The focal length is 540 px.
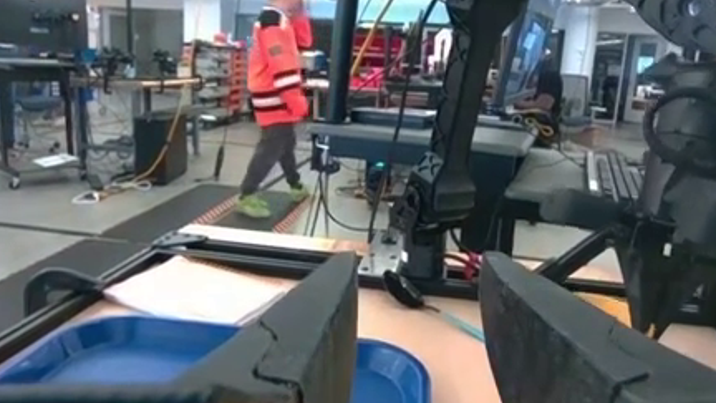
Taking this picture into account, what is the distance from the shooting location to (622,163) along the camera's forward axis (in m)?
1.145

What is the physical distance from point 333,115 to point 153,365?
2.306 feet

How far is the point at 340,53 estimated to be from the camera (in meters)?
1.113

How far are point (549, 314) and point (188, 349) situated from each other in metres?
0.546

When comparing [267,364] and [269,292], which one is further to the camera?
[269,292]

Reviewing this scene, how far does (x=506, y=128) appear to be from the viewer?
3.965 feet

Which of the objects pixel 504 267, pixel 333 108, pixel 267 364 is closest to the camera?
pixel 267 364

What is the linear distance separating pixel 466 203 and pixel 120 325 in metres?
0.413

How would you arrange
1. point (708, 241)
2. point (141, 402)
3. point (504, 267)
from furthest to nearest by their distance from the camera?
point (708, 241)
point (504, 267)
point (141, 402)

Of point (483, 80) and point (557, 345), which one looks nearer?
point (557, 345)

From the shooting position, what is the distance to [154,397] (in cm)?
3.6

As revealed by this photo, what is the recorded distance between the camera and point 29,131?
13.026 feet

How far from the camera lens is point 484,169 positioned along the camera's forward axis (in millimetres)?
996

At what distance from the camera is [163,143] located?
3858mm

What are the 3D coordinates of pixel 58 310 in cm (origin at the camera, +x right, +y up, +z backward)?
(-34.3, -12.5, -62.5)

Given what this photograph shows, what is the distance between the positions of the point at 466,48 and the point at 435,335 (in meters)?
0.330

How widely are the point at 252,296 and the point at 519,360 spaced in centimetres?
65.2

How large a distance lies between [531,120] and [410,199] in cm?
78.8

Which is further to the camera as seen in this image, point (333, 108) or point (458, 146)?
point (333, 108)

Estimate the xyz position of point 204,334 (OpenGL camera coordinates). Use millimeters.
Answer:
(-158, -136, -563)

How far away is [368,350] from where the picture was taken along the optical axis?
553 millimetres

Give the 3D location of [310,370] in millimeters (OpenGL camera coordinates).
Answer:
(-5, -19, -63)

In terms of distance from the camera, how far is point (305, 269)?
2.448ft
